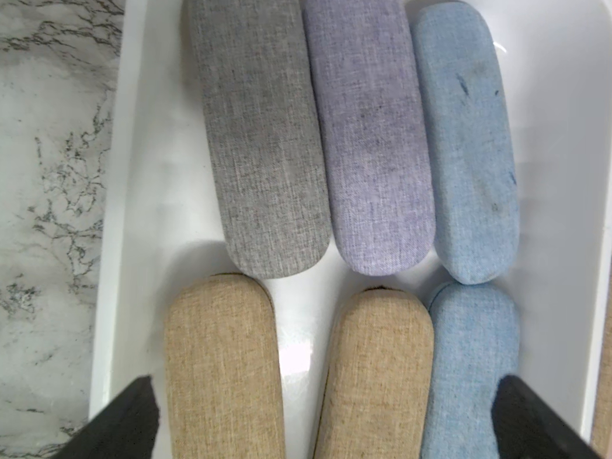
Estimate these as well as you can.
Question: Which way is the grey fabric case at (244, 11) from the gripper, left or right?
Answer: left

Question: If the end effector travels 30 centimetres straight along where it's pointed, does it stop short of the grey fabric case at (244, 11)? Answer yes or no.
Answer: no

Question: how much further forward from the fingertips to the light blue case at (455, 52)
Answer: 16.3 centimetres

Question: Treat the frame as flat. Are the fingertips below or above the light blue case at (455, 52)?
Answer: below

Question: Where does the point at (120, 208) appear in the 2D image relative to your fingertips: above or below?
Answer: above

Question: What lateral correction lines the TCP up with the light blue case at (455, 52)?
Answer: right 7.9 centimetres

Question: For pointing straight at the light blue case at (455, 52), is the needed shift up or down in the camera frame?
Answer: up

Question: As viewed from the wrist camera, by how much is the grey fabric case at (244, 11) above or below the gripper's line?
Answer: up 6.8 centimetres

